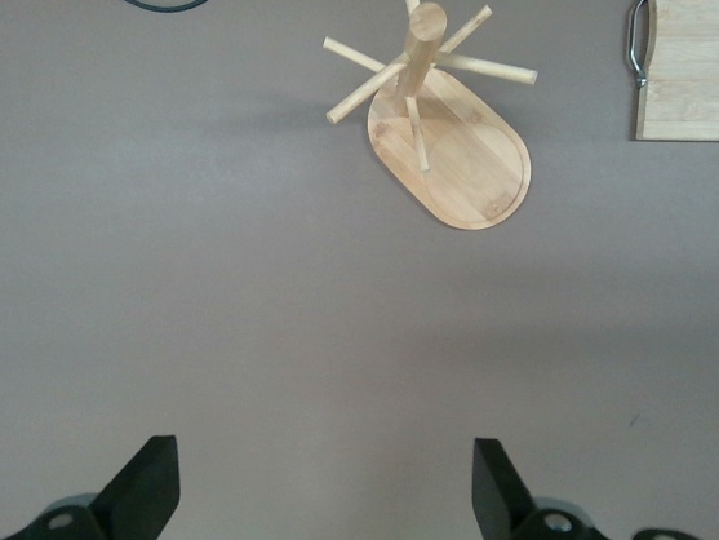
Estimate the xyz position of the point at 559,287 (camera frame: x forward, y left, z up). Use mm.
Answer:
(632, -253, -22)

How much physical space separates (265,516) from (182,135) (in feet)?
1.70

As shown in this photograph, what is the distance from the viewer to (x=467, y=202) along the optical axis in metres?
0.61

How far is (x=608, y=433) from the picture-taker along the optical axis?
0.65 m

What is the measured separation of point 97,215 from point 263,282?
0.23m

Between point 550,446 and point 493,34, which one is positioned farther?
point 550,446

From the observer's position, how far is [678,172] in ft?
2.00

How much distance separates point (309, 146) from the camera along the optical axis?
0.62 metres

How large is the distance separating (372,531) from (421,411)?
18.6 cm

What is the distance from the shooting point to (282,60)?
60.6cm

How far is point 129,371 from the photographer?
0.66 metres

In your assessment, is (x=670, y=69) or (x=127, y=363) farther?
(x=127, y=363)

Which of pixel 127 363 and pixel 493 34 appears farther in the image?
pixel 127 363

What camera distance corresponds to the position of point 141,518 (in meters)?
0.12

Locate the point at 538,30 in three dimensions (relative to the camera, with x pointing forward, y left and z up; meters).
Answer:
(0.594, -0.212, 0.284)

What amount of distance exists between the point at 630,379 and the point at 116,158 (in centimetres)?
71.4

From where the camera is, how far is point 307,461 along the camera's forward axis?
668 millimetres

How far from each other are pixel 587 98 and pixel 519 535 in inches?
24.12

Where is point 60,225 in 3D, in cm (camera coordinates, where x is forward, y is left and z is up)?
(63.6, 38.4, 5.7)

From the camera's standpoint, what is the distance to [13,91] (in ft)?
2.02

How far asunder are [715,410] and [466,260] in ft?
1.26
